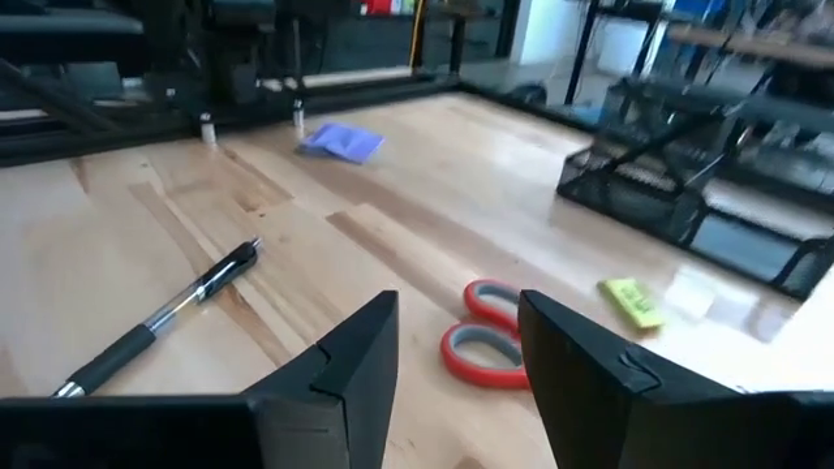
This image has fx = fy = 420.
Your fingertips get to the scissors if you move the hand 0.03 metres right, 0.08 metres down and 0.11 metres forward.
The arm brings its fingertips to the pen by translating the gripper 0.16 metres left, 0.07 metres down and 0.06 metres forward.
The separation between the fingertips and the eraser measures 0.21 metres.
